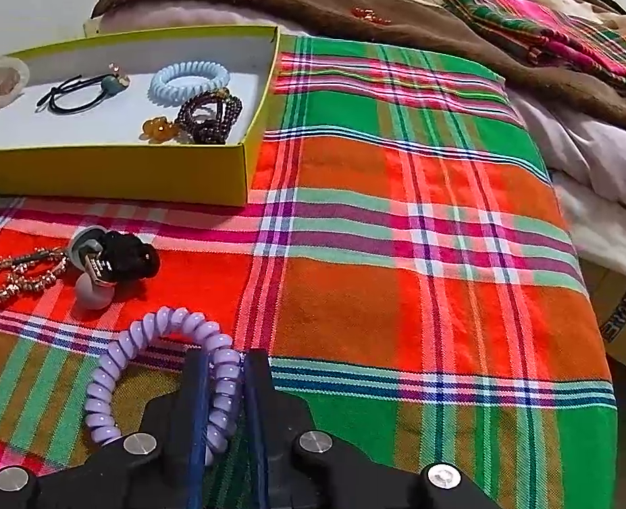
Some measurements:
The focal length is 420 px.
Query: Depth of the spot at (73,13) from the viewer in millimeters? Tell me briefly.
Result: Maybe 916 millimeters.
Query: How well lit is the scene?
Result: Well lit, with colours easy to see
Query: Need depth of the bright plaid cloth at (360,222) from the camera. Report lengths in millimeters. Tell me briefly.
Result: About 177 millimeters.
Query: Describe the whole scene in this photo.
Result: A dark gripper reaches over a brightly coloured plaid cloth, with its jaws at a coiled purple hair tie. Other hair ties and beaded accessories lie on the cloth and in a shallow yellow-sided box. Behind the cloth are rumpled pale bedding, a brown blanket and another plaid fabric.
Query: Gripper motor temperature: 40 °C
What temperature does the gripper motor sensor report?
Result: 40 °C
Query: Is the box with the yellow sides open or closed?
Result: The box is open, with its contents visible.
